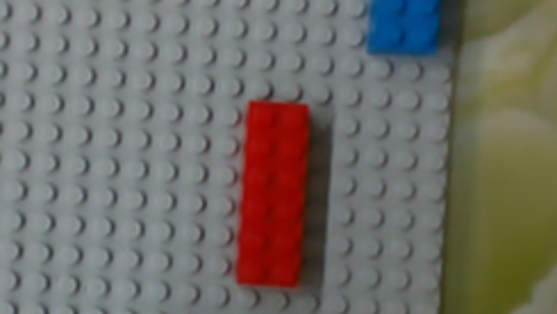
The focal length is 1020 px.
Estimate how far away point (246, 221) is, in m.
0.26
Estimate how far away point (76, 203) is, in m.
0.27
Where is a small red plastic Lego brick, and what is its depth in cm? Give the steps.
Position in the image: (278, 119)
Opposite edges: (267, 284), (279, 102)
Apparent size = √((279 − 267)² + (284 − 102)²) = 182 px
Physical size ≈ 4.7 cm
Depth = focal length × physical size ÷ apparent size = 1020 × 4.7 ÷ 182 = 26.3 cm
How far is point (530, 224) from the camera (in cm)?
27.6
